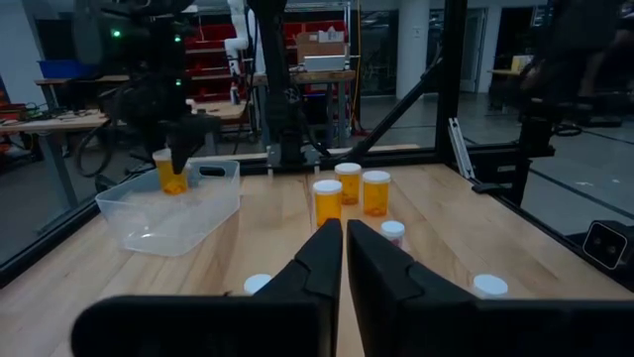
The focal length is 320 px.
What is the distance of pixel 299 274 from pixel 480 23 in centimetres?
603.8

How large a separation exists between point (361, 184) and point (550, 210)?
92.16 inches

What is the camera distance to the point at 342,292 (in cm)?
36.4

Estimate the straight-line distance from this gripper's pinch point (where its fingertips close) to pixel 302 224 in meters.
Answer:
0.408

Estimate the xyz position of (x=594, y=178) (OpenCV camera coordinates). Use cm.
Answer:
(245.7, -2.4, 282.5)

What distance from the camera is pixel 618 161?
10.520ft

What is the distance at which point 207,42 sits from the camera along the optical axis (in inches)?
187.00

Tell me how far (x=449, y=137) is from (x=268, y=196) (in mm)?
439

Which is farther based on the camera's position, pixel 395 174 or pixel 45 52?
pixel 45 52

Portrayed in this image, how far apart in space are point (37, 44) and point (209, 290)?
5.865 meters

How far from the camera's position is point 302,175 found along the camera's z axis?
0.737 meters

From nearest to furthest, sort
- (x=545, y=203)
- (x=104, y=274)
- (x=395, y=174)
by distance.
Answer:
(x=104, y=274) < (x=395, y=174) < (x=545, y=203)

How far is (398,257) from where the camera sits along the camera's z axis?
7.6 cm

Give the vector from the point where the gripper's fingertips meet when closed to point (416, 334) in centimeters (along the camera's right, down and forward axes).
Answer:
(0.6, 0.6, -5.7)

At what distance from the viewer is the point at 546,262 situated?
0.400 metres

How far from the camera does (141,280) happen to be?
0.393 m

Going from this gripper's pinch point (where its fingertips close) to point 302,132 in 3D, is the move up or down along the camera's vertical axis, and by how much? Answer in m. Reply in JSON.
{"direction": "up", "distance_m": 0.133}

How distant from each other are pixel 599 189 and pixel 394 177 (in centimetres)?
285.3

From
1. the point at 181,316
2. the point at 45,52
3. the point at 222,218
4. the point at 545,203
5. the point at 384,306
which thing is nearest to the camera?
the point at 181,316

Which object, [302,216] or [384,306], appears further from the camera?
[302,216]

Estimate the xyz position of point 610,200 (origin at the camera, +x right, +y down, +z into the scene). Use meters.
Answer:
(2.224, 0.146, 2.419)

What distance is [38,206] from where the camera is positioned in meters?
2.775

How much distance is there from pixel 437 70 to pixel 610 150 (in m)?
4.150

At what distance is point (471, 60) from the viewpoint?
16.853 feet

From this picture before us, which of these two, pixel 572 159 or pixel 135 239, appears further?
pixel 572 159

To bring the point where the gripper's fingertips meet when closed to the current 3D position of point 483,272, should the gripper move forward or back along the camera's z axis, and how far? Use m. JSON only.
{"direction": "forward", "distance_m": 0.276}

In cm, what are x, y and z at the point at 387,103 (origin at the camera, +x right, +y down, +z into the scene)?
(107.9, -122.5, 503.8)
